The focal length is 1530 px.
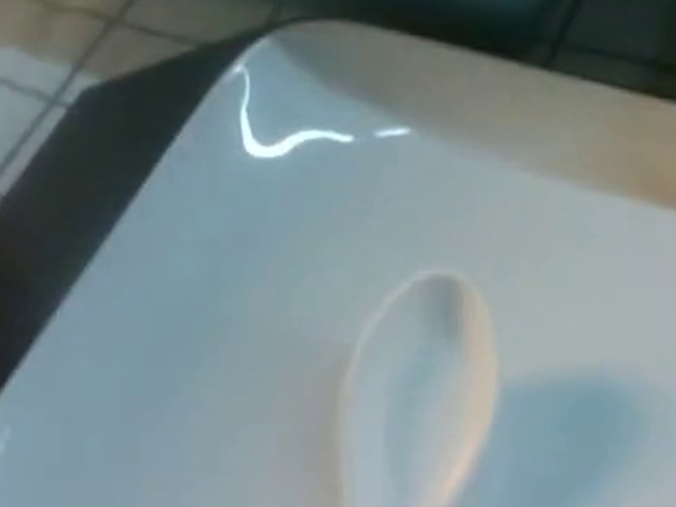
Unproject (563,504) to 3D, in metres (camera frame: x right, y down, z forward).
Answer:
(0.058, 0.066, 0.403)

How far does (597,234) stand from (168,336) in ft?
0.41

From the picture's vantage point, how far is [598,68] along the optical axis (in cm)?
50.4

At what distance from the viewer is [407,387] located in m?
0.42

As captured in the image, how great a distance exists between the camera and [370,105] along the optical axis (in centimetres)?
48.8

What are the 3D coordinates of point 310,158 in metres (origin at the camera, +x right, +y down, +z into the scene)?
(-0.008, -0.029, 0.481)

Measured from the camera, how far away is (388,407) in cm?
41.7

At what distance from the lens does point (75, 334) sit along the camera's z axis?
1.441ft

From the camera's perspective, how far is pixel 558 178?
469 mm

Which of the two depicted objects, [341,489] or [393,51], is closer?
[341,489]

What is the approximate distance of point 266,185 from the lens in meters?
0.47

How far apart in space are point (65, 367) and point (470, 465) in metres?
0.11

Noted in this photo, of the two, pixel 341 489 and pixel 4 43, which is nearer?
pixel 341 489

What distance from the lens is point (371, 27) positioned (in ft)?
1.60

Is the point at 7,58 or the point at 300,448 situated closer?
the point at 300,448

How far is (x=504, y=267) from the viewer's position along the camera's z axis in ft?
1.48

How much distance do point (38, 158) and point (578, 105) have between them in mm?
158

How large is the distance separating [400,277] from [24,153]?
12.9 centimetres

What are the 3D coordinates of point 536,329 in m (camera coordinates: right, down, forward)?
(0.056, 0.022, 0.438)

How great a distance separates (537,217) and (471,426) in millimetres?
81

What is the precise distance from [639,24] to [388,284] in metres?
0.14
